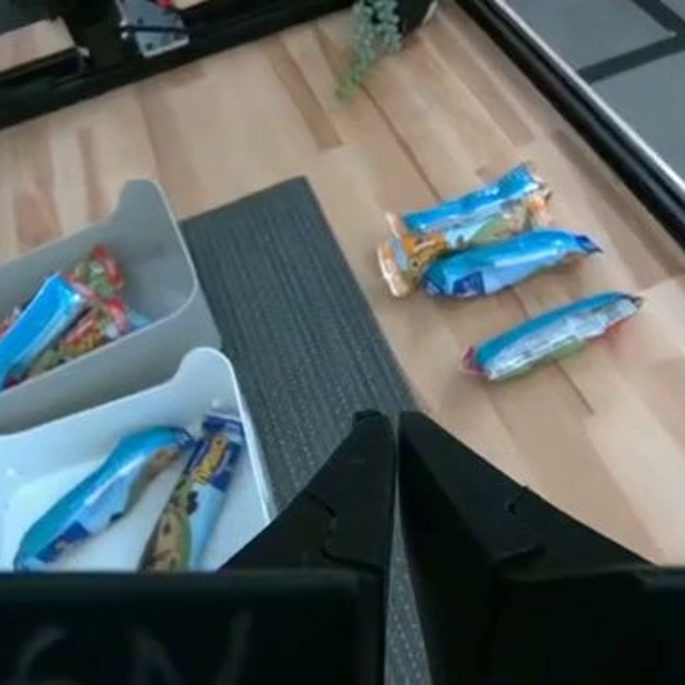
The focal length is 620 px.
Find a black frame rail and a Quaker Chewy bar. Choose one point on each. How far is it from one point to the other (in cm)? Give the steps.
Black frame rail: at (35, 88), depth ≈ 64.4 cm
Quaker Chewy bar: at (550, 335), depth ≈ 40.8 cm
Offset in the image plane ≈ 52.8 cm
Depth offset = 64.4 - 40.8 = 23.6 cm
Total distance = sqrt(offset in the image plane^2 + depth offset^2) = sqrt(52.8^2 + 23.6^2) = 57.8 cm
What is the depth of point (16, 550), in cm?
39.9
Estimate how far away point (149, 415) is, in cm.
40.2
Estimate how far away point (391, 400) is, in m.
0.42
